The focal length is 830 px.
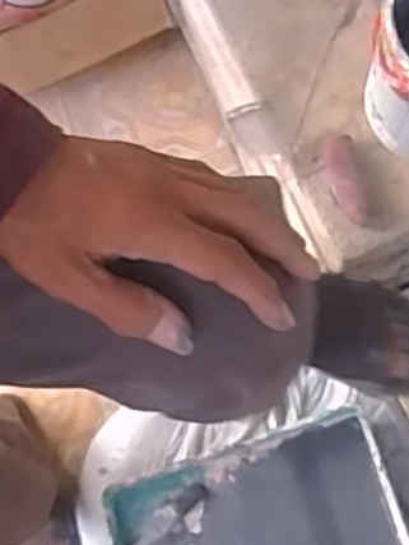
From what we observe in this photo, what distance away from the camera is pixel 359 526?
1094mm

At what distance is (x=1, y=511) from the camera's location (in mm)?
902

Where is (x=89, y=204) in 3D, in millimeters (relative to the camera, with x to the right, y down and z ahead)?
(-49, -30, 358)

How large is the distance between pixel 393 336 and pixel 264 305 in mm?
520

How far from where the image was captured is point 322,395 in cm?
117.7

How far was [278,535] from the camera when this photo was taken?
111.4cm

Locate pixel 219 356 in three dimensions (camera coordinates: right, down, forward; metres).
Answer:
(0.008, 0.038, 0.399)

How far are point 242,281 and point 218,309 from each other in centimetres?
1.7

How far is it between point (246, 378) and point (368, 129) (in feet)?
1.917

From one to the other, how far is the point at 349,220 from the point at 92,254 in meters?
0.579

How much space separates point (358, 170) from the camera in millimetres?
920

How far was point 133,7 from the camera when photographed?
1290 mm

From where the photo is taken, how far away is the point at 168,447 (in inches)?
45.83

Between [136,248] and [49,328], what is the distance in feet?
0.219

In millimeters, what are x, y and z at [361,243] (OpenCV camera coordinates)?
(173, -33, 909)

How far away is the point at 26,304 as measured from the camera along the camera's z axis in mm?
393

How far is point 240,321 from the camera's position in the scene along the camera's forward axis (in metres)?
0.386
